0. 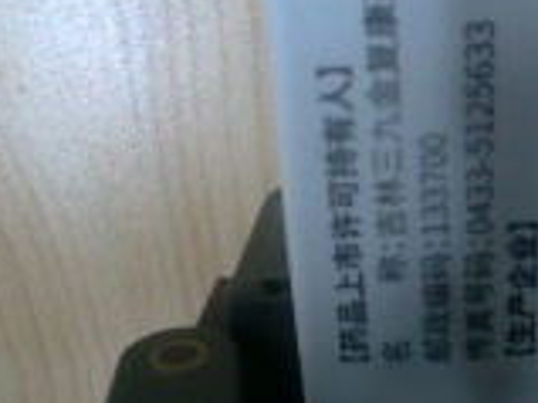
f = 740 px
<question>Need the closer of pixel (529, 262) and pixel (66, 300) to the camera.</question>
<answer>pixel (529, 262)</answer>
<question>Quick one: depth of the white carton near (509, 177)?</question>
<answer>5.8cm</answer>
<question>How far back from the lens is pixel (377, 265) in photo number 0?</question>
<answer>6.3cm</answer>
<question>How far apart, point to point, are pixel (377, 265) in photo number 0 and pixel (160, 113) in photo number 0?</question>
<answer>9.0cm</answer>
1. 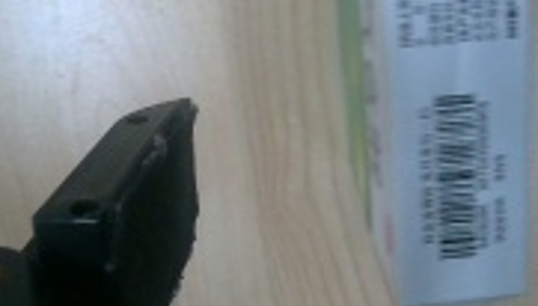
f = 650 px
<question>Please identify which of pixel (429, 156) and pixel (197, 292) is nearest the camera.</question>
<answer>pixel (429, 156)</answer>
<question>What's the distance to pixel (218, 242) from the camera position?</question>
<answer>24.4cm</answer>
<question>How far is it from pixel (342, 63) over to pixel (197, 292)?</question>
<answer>10.3cm</answer>
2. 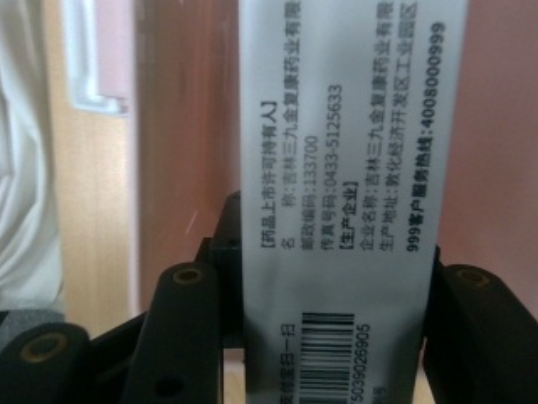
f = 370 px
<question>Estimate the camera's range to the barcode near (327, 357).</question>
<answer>7.2cm</answer>
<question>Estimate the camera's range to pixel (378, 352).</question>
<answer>7.1cm</answer>
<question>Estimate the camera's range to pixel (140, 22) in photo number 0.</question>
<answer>13.8cm</answer>
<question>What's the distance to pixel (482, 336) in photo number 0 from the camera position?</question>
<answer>6.4cm</answer>
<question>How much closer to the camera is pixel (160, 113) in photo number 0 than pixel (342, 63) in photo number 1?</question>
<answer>7.5cm</answer>
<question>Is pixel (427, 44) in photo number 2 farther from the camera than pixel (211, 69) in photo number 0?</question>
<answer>nope</answer>
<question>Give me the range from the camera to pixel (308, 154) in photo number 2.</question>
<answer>6.0cm</answer>
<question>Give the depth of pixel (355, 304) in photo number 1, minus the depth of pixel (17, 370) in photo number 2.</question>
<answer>20.1cm</answer>
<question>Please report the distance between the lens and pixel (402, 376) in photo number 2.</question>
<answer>7.3cm</answer>
